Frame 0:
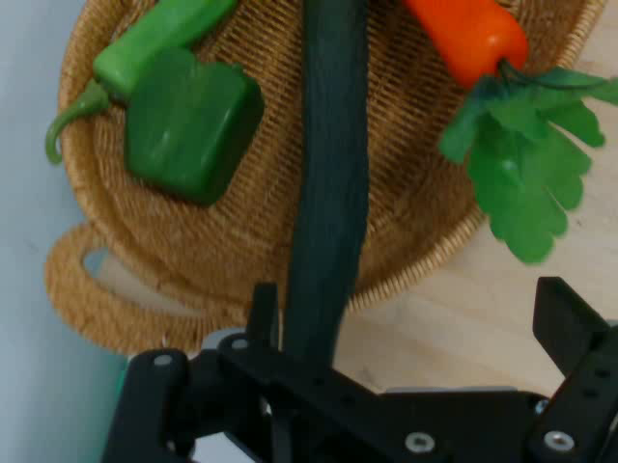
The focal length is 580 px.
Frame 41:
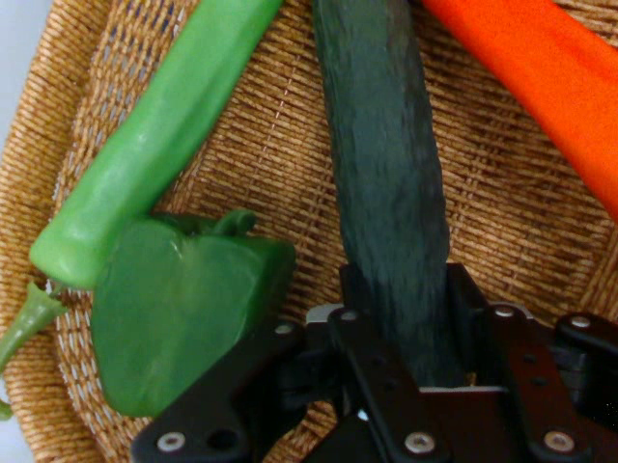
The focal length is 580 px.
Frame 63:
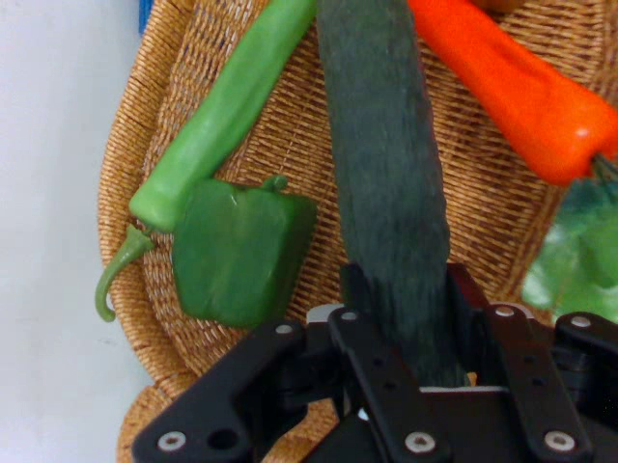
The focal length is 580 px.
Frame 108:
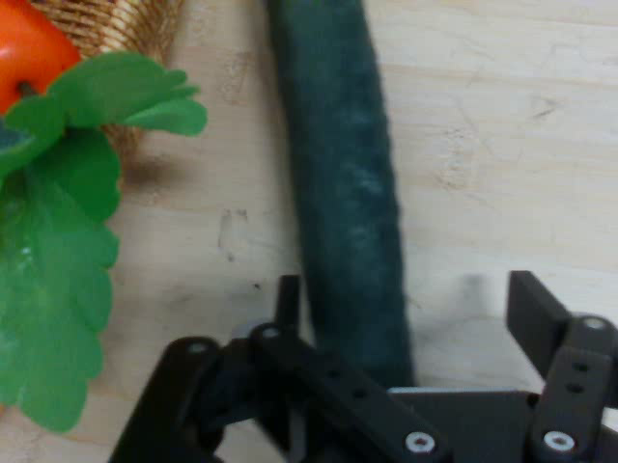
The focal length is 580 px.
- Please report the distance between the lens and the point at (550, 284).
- 21.6 centimetres
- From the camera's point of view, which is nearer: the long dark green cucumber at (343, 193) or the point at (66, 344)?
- the point at (66, 344)
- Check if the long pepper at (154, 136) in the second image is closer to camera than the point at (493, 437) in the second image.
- nope
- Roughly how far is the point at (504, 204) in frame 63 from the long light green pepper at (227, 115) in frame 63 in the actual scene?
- 15.5 centimetres
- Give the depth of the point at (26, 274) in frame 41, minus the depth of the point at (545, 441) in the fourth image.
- 13.7 centimetres
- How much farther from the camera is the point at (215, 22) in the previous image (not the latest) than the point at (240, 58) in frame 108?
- 9.3 centimetres
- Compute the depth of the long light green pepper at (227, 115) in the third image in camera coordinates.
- 31.8 centimetres
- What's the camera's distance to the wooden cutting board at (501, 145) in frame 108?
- 22.7 centimetres
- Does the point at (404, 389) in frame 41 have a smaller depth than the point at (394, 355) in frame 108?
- yep
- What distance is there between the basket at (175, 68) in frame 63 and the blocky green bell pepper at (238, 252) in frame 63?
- 11.5 centimetres
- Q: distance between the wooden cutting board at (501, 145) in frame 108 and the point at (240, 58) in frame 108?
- 11.2 centimetres
